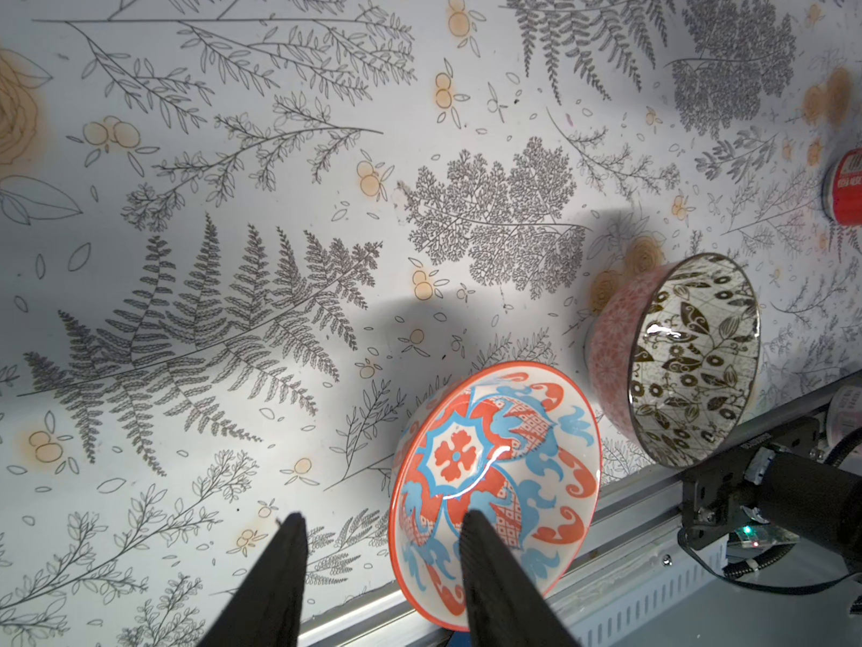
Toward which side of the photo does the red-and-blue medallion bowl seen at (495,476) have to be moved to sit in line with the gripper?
left

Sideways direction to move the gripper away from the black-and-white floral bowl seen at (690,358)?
left

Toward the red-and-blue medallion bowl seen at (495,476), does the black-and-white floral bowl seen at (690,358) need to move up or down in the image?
down

